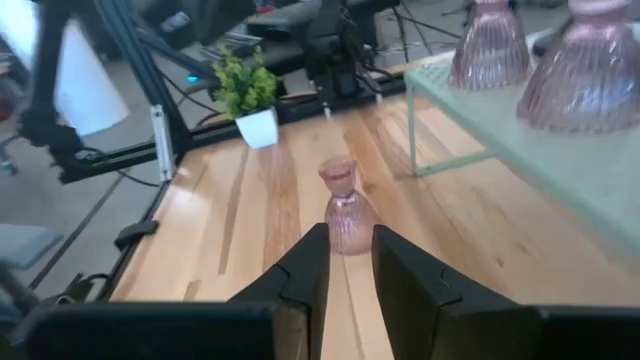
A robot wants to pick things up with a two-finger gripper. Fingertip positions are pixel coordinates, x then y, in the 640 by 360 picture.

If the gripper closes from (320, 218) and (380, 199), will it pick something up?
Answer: No

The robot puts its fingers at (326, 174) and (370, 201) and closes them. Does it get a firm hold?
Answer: Yes

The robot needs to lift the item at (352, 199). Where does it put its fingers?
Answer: [[314, 199], [371, 182]]

